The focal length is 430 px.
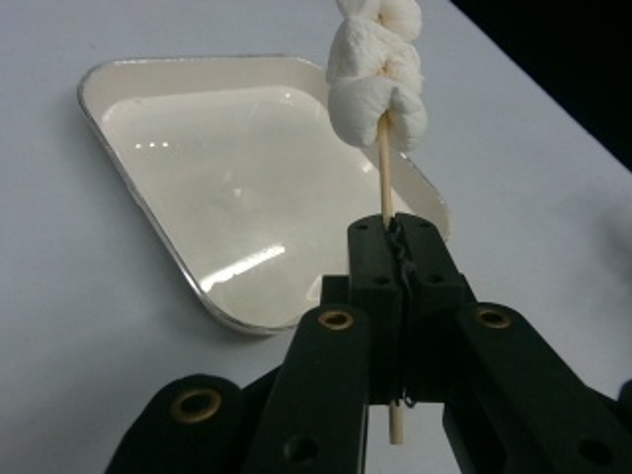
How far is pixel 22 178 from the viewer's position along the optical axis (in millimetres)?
174

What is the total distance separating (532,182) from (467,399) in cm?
31.7

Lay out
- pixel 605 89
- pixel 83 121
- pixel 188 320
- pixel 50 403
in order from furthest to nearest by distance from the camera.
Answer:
pixel 605 89 > pixel 83 121 > pixel 188 320 > pixel 50 403

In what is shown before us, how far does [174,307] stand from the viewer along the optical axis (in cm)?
16.7

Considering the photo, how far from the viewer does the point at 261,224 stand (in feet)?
0.67

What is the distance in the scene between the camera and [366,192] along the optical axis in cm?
24.6

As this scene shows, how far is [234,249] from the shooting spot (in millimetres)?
190

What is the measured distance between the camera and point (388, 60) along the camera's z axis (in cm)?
10.8

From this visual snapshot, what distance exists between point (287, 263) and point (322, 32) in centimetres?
22.8

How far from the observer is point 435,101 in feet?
1.15

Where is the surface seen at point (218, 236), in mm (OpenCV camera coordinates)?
(-42, 0, 192)

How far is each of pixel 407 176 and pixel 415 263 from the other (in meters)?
0.17

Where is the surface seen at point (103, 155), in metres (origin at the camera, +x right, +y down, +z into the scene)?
(-0.093, -0.036, 0.195)

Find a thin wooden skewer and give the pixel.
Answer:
(384,172)

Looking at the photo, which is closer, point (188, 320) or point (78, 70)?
point (188, 320)

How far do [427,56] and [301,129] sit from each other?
0.21 meters

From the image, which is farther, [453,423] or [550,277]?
[550,277]

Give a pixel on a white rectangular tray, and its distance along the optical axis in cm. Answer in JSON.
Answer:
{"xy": [226, 186], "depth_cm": 20.9}

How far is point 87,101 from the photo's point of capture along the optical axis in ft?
0.62
